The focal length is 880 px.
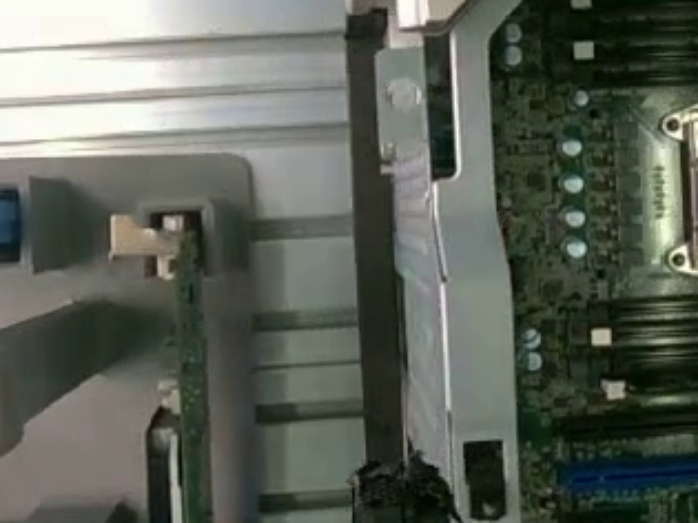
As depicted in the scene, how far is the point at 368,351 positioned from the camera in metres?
0.36

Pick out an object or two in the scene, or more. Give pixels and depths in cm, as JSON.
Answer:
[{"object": "gpu", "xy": [187, 386], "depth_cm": 30.5}]

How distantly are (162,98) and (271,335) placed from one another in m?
0.11

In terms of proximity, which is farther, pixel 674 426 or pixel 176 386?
pixel 674 426

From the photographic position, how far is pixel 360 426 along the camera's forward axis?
38.0 cm

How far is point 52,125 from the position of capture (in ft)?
1.22

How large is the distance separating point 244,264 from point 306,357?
0.05 m

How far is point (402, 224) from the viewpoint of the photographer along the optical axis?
318 mm

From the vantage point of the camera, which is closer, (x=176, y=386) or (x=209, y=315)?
(x=176, y=386)

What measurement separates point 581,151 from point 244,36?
149mm

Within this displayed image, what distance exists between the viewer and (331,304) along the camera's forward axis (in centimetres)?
37.7

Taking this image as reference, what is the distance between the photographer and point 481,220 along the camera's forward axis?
22.1cm

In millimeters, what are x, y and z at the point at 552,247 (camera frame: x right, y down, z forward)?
(84, -6, 360)

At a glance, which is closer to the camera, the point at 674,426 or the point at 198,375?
the point at 198,375

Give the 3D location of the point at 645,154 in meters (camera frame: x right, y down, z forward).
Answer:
(0.123, -0.044, 0.357)

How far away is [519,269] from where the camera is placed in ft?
1.18

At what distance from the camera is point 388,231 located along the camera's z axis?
1.169 ft

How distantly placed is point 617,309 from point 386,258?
0.10 metres
